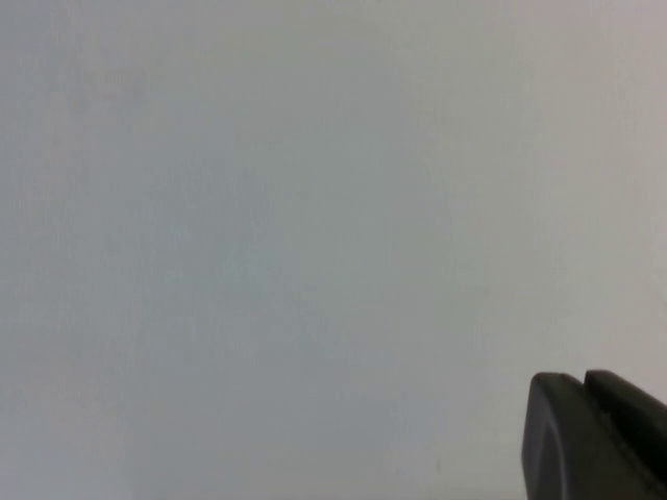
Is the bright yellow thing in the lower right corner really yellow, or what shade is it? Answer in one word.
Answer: Black
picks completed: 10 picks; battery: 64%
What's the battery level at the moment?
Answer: It's at 64%.
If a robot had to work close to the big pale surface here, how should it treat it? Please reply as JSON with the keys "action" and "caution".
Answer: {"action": "approach slowly and do not try to grasp it", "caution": "avoid bumping or scraping the flat surface"}
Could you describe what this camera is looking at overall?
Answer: The view is almost entirely filled by a plain, pale grey surface that looks like a wall, with a few faint marks on it. A dark, rounded shape pokes in at the lower right corner, probably part of the gripper. There are no other distinct objects in view.
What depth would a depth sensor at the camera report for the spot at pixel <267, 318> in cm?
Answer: About 59.3 cm
